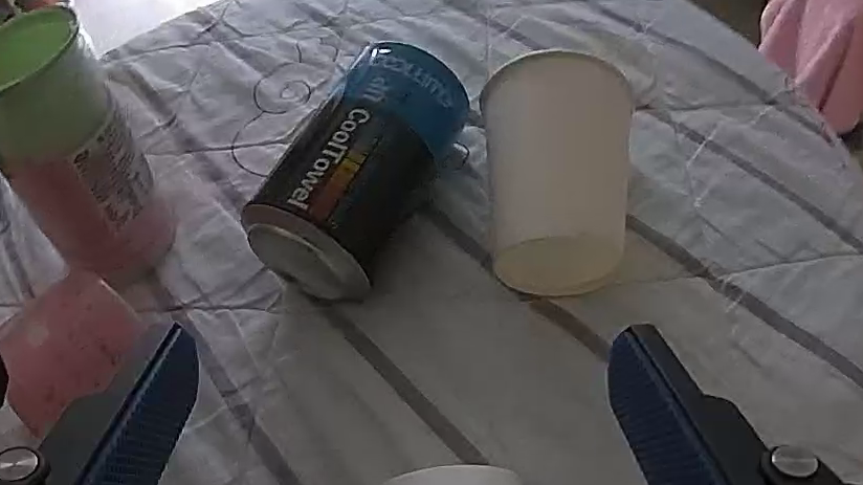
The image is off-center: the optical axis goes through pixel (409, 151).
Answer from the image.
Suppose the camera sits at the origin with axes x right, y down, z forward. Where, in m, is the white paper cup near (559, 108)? 0.066, -0.024, 0.261
